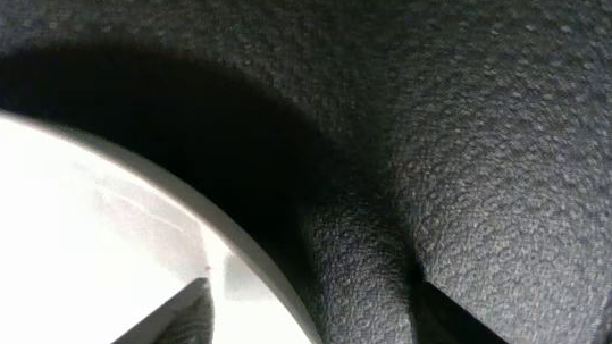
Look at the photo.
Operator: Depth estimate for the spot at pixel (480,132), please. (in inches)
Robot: 3.2
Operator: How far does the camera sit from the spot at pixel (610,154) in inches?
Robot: 3.1
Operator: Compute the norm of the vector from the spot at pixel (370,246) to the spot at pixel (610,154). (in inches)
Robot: 2.2
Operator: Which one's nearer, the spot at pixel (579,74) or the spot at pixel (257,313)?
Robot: spot at pixel (579,74)
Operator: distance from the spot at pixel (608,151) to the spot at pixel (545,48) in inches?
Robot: 1.1
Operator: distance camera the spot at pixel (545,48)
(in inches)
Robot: 2.9
